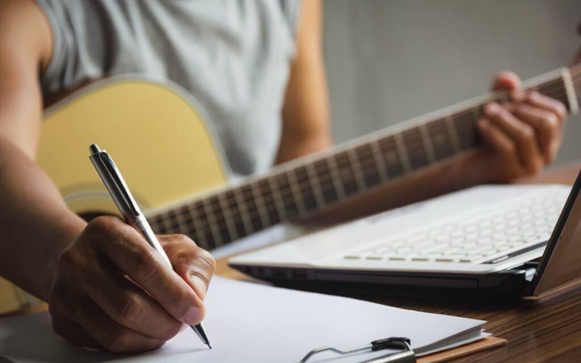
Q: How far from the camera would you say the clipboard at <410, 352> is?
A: 0.518m
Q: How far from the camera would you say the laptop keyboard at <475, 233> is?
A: 0.728m
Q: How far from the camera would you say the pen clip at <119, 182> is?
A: 0.582m
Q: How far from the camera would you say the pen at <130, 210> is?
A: 0.590m
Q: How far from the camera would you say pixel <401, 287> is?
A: 0.661m
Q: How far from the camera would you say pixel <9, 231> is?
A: 0.726m
